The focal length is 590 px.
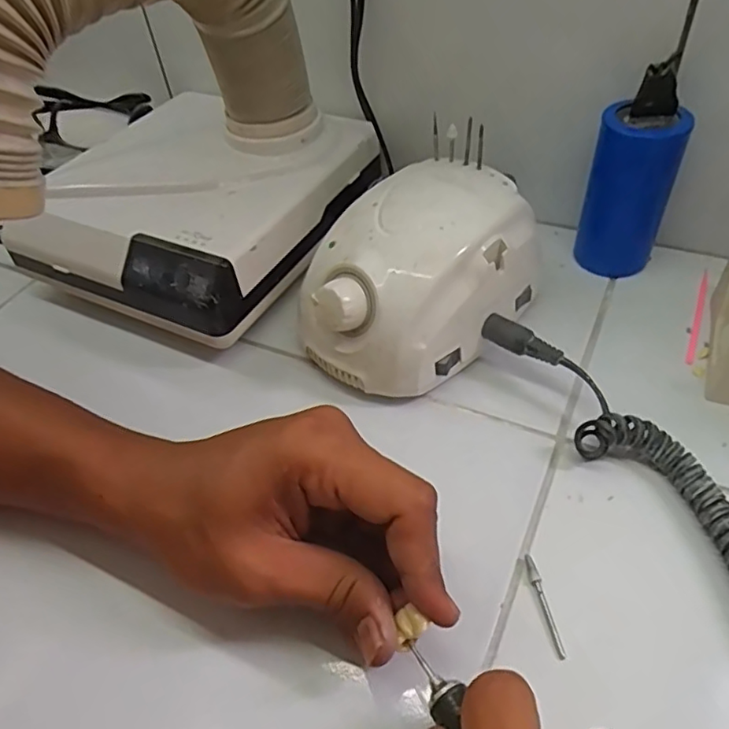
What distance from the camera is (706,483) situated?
0.893 ft

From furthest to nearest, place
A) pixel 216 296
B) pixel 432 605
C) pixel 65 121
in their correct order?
pixel 65 121
pixel 216 296
pixel 432 605

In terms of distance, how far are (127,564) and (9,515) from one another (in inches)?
2.68

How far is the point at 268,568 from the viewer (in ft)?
0.740

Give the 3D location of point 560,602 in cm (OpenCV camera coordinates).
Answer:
(8.6, 10.4, 25.5)

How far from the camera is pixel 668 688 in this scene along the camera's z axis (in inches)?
9.11

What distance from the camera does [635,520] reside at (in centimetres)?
28.0

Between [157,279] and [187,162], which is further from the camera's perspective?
[187,162]

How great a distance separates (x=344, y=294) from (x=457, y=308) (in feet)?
0.199

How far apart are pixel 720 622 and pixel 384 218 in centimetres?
25.0

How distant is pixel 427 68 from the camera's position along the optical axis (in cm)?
45.6

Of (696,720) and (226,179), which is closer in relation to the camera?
(696,720)

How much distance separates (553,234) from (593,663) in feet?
0.966

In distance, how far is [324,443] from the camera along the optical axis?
0.223 metres

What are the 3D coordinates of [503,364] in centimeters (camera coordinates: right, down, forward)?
(8.3, 0.0, 35.1)

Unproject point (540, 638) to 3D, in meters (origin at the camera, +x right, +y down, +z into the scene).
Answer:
(0.074, 0.116, 0.248)

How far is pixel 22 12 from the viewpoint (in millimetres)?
216

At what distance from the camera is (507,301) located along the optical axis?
34.5 cm

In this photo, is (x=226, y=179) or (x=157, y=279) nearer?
(x=157, y=279)

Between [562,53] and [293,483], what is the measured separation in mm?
464

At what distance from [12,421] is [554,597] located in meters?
0.264

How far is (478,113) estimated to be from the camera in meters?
0.511

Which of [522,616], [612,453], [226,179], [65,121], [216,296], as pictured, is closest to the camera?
[522,616]
